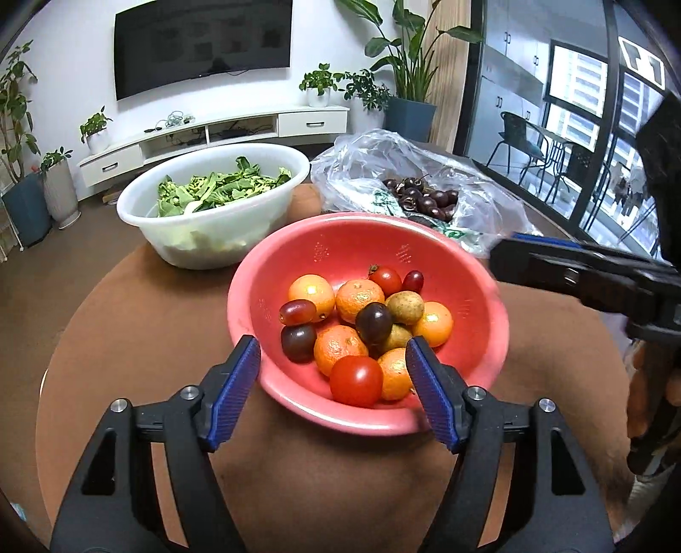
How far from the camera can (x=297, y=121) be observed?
1634mm

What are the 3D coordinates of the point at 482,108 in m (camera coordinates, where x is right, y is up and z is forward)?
(1.586, 1.730, 2.035)

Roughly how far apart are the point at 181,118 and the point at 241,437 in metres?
2.089

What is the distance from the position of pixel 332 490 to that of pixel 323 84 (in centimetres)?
202.7

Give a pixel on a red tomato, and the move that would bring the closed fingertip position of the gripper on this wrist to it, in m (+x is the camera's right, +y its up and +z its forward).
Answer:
(356, 381), offset (0.014, -0.025, 0.006)

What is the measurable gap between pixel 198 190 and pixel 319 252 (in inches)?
7.27

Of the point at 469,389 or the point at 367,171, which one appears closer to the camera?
the point at 469,389

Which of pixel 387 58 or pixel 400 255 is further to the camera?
pixel 387 58

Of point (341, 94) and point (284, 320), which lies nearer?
point (284, 320)

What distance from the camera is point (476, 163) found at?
7.304 ft

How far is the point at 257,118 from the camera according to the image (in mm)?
1693

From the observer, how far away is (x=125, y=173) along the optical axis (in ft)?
4.784

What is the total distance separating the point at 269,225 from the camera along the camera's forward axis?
259mm

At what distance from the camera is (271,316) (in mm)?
190

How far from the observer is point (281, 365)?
16.4 centimetres

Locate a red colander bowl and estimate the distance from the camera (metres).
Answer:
(298, 251), 0.226 metres

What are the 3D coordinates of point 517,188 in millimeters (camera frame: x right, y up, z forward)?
(1674, 762, 1861)

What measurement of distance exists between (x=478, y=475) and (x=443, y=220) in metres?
0.294

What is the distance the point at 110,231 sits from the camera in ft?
3.886
